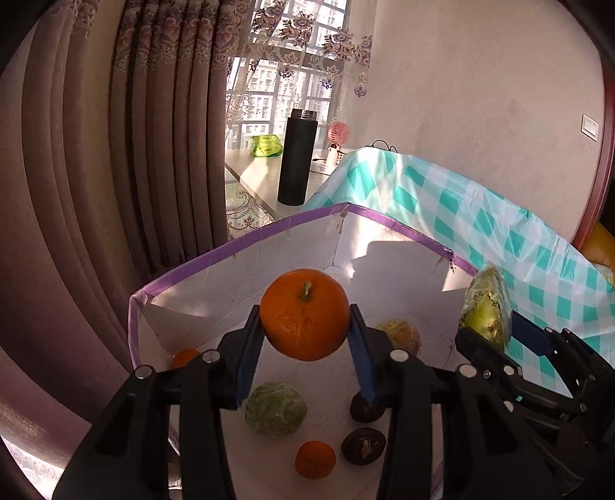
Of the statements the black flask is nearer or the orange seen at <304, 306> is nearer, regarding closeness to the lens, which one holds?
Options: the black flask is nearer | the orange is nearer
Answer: the orange is nearer
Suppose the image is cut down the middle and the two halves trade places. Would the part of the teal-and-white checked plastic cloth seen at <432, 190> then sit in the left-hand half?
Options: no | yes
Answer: yes
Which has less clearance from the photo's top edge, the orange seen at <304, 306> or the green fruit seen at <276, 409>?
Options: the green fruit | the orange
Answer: the orange
